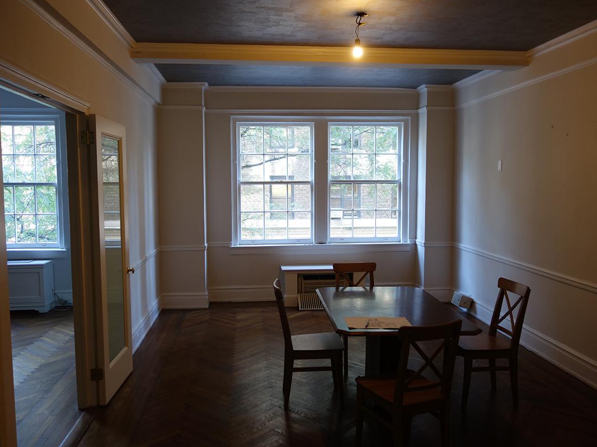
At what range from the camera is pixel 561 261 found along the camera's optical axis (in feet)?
13.0

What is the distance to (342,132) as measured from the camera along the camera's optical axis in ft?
20.3

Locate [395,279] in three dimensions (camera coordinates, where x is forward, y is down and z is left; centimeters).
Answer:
(637, 81, -140)

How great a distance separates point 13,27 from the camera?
86.2 inches

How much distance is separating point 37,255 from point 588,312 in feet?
20.5

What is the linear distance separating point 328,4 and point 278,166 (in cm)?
312

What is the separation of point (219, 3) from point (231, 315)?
11.9 feet

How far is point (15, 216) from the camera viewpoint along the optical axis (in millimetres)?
5873

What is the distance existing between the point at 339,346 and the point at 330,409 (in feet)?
1.52

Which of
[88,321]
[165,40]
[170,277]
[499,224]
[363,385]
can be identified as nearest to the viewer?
[363,385]

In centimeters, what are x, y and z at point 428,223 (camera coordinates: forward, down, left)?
(605, 0, -178)

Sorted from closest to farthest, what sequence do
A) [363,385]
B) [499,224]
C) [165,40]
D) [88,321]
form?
[363,385], [88,321], [165,40], [499,224]

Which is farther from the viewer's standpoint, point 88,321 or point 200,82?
point 200,82

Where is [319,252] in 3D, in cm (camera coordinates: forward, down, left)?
(619, 40, -29)

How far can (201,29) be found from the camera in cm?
366

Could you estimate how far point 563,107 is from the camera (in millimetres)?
3893

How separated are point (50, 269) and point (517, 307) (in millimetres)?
5668

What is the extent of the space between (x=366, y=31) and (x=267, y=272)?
11.4ft

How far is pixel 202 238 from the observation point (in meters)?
5.76

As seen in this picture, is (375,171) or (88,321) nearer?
(88,321)

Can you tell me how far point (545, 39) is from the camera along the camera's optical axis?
3.93 m

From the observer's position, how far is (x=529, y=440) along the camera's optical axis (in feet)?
9.29

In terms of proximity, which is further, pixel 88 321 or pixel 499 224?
pixel 499 224
